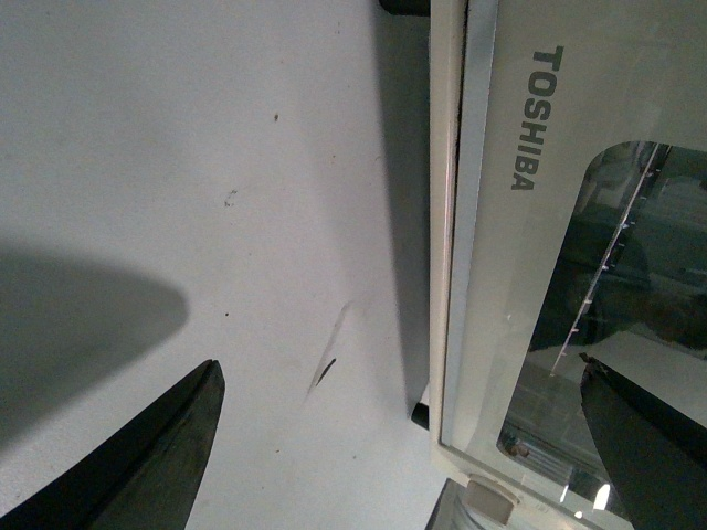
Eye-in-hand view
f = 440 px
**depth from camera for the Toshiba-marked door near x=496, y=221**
Roughly 13.0 centimeters from the viewpoint.

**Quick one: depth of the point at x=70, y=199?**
About 6.9 centimeters.

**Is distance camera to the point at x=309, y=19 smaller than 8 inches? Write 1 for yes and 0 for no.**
1

